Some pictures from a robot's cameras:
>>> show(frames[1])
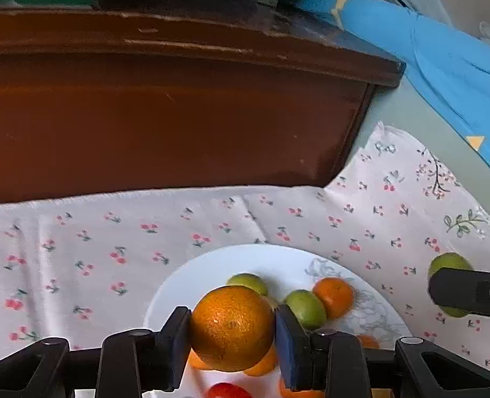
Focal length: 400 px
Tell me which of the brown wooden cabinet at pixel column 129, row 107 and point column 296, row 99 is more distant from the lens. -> point column 296, row 99
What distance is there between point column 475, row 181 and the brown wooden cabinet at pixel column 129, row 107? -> 308mm
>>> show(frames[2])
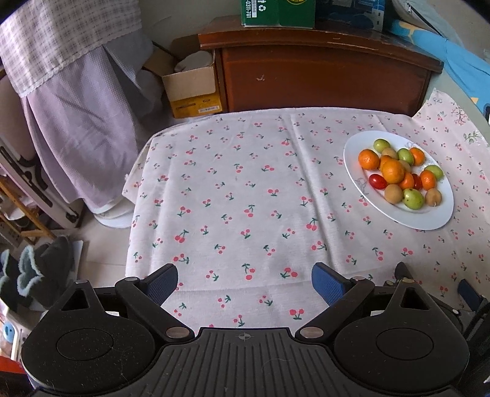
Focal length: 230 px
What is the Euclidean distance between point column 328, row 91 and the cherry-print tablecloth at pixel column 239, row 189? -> 273mm
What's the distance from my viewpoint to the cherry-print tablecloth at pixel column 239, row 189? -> 303mm
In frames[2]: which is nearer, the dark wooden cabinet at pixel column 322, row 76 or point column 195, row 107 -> the dark wooden cabinet at pixel column 322, row 76
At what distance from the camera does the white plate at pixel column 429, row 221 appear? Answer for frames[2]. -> 239mm
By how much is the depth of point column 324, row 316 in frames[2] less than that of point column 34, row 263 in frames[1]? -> 194mm
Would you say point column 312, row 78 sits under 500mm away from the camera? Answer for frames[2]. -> yes
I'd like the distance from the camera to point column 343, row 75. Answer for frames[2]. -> 344mm
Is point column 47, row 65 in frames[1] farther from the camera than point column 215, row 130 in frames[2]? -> no
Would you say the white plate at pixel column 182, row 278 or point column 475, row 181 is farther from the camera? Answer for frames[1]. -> point column 475, row 181
